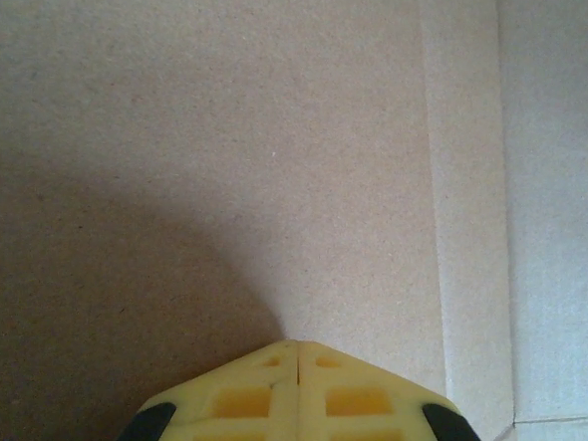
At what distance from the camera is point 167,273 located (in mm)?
78

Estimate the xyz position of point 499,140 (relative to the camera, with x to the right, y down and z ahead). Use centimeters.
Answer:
(9.5, -3.7, 18.3)

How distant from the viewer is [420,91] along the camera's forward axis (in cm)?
13.6

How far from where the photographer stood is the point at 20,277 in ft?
0.204

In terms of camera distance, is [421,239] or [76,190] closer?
[76,190]

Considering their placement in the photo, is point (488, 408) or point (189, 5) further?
point (488, 408)

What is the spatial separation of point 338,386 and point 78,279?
0.050 meters

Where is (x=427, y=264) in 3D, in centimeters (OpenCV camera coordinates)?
(4.8, 1.6, 14.3)

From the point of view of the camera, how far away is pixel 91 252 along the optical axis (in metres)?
0.069

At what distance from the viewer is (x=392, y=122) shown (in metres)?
0.126

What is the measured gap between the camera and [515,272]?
19.4 cm

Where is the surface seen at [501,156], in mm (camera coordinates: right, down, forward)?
(97, -30, 185)

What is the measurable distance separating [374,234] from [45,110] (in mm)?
91

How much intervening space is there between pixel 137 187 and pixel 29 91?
23mm

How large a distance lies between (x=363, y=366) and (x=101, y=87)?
0.072 metres

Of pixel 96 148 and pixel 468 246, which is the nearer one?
pixel 96 148

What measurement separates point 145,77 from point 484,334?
0.172 metres

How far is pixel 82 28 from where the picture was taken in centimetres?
6.7

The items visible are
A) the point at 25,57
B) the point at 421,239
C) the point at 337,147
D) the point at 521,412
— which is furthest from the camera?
the point at 521,412

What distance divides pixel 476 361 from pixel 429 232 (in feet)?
0.234

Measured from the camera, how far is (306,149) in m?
0.102

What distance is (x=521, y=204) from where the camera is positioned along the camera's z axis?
0.190 metres

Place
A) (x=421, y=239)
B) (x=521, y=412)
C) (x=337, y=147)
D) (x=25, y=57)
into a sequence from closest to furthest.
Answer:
(x=25, y=57) < (x=337, y=147) < (x=421, y=239) < (x=521, y=412)
